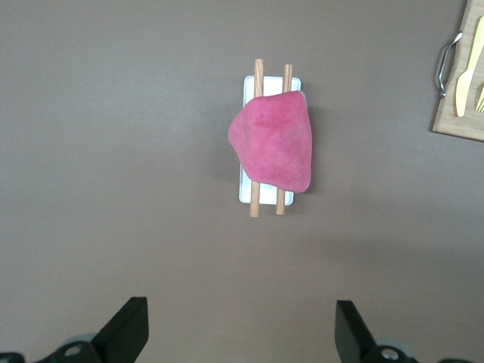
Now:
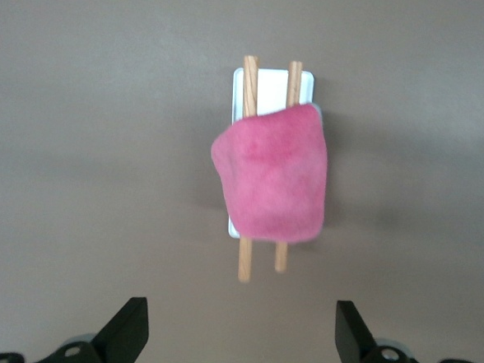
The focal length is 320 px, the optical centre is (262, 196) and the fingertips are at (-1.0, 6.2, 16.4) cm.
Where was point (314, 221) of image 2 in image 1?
[304, 177]
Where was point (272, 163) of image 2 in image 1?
[274, 128]
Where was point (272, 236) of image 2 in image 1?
[274, 182]
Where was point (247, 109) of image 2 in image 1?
[257, 92]
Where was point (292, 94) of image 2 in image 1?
[286, 86]
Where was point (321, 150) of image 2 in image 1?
[307, 125]
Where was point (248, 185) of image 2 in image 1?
[258, 143]
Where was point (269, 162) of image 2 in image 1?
[272, 127]
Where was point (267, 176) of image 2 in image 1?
[271, 136]
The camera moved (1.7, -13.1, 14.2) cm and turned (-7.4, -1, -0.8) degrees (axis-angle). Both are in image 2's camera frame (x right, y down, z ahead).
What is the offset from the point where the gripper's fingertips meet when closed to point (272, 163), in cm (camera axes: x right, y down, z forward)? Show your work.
Match in image 1: (274, 128)
Lens distortion: small
With the camera's turn undone = (274, 128) rotated by (7.4, 1, 0.8) degrees = (281, 83)
Parallax in y = 83 - 163 = -80 px
Pixels from centre = 83 - 196 = -113 px
Depth = (focal length * move down - pixels from centre * move ahead) / parallax = (320 * (-13.1) - (-113) * 14.2) / (-80) = (-4192 - (-1604.6)) / (-80) = -2587.4 / (-80) = 32.3 cm
Right of the camera = (x - centre x) * depth / focal length = (272 - 262) * 32.3 / 320 = 1.0 cm
Down from the camera = (y - centre y) * depth / focal length = (163 - 196) * 32.3 / 320 = -3.3 cm
Offset = (right, down, depth) - fingertips = (1.0, -3.3, 32.3) - (-1.0, 6.2, 16.4) = (2.0, -9.5, 15.9) cm
If I closed now, would that point be between the fingertips? no
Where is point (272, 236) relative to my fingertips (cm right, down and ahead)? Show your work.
Match in image 1: (274, 182)
Lens distortion: small
With the camera's turn undone = (274, 182) rotated by (7.4, 1, 0.8) degrees = (280, 140)
Parallax in y = 140 - 236 = -96 px
Pixels from centre = 140 - 196 = -56 px
Depth = (focal length * move down - pixels from centre * move ahead) / parallax = (320 * (-13.1) - (-56) * 14.2) / (-96) = (-4192 - (-795.2)) / (-96) = -3396.8 / (-96) = 35.4 cm
Right of the camera = (x - centre x) * depth / focal length = (272 - 262) * 35.4 / 320 = 1.1 cm
Down from the camera = (y - centre y) * depth / focal length = (236 - 196) * 35.4 / 320 = 4.4 cm
Offset = (right, down, depth) - fingertips = (1.1, 4.4, 35.4) - (-1.0, 6.2, 16.4) = (2.1, -1.8, 19.0) cm
If I closed now, would that point be between the fingertips? no
